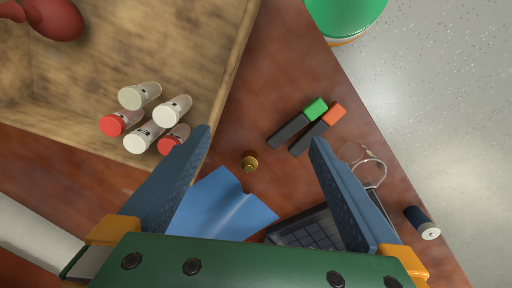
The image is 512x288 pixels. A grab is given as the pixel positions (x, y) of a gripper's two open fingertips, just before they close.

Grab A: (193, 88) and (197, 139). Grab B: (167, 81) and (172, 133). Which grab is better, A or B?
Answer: B

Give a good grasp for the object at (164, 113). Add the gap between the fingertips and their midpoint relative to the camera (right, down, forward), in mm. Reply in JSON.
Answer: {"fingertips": [[160, 94], [187, 124]], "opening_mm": 52, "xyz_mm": [-114, -47, 287]}

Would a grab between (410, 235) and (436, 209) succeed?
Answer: Yes

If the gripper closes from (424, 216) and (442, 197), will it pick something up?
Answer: No

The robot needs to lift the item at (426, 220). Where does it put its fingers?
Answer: [[407, 228], [434, 215]]

